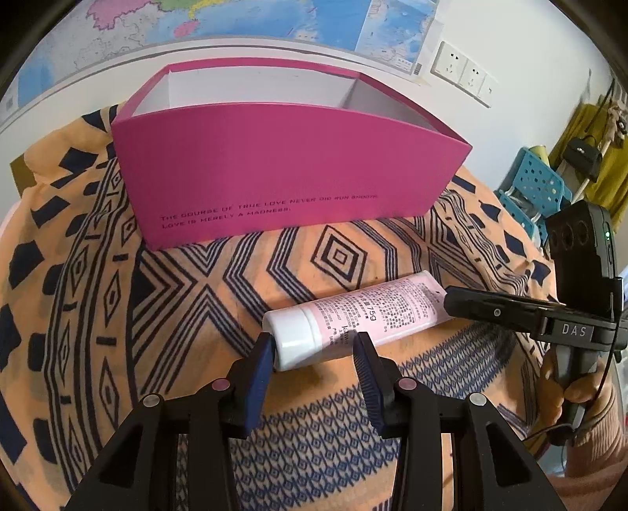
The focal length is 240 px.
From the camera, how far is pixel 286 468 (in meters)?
0.10

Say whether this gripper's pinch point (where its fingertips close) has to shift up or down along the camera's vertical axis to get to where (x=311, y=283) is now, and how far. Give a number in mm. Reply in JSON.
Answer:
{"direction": "up", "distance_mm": 30}

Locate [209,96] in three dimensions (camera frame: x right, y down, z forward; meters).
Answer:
(-0.146, -0.250, 0.243)

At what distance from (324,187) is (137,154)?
131mm

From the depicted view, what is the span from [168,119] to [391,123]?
0.457 ft

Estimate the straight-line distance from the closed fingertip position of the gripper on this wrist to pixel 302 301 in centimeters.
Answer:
3.7

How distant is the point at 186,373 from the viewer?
0.378 feet

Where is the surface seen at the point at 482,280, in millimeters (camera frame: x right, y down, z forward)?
(185, 4, 220)

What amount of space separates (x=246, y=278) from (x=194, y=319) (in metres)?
0.05

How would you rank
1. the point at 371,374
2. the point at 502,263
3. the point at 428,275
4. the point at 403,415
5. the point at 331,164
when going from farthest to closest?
the point at 502,263
the point at 428,275
the point at 331,164
the point at 371,374
the point at 403,415

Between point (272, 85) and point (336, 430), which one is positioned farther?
point (272, 85)

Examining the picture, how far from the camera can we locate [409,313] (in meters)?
0.14

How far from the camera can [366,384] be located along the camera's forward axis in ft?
0.30

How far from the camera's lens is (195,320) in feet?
0.44

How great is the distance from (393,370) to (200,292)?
0.409 ft

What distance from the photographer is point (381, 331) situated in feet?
0.44

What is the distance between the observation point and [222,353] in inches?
5.04

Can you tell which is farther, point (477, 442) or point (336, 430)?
point (336, 430)

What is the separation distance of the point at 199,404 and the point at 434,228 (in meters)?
0.27

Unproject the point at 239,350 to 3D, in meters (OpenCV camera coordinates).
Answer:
(-0.044, 0.043, 0.132)

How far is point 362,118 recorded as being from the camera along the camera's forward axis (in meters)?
0.13

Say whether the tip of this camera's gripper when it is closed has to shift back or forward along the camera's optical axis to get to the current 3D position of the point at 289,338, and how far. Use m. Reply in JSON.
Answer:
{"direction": "back", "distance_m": 0.020}

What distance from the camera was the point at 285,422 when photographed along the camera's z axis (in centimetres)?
11.3

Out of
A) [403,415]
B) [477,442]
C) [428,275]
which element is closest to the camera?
[477,442]

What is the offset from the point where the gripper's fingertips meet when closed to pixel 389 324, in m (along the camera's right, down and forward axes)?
(0.045, -0.006, 0.006)

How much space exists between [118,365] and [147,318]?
0.123 ft

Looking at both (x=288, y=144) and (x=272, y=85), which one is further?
(x=272, y=85)
